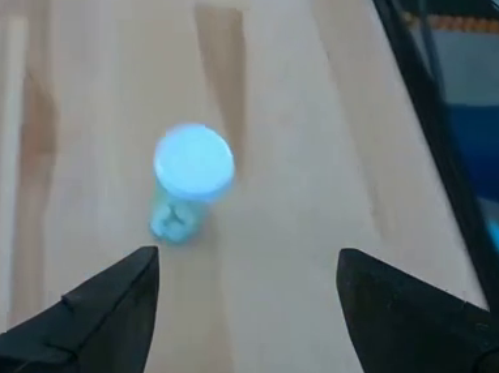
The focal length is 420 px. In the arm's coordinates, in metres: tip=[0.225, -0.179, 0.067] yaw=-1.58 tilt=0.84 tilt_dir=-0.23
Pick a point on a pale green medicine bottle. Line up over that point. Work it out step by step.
Pale green medicine bottle: at (193, 154)
Going straight down, the gripper lands at: (192, 325)
Gap right in the image ≈ -0.013 m
Gap up in the image ≈ 0.047 m
Image right, in the arm's axes = (cos(yaw), sin(yaw)) = (cos(-1.58), sin(-1.58)) = (-0.009, -1.000)
Image up, in the arm's axes = (-sin(yaw), cos(yaw)) = (1.000, -0.009)
Move = gap right × image right + gap up × image up = -0.013 × (-0.009, -1.000) + 0.047 × (1.000, -0.009) = (0.047, 0.013) m
Goal = tip + move = (0.225, -0.179) + (0.047, 0.013) = (0.272, -0.166) m
Distance to move = √(0.047² + 0.013²) = 0.049 m
Lined up before the move (within 0.02 m)? 0.049 ≥ 0.02, so no
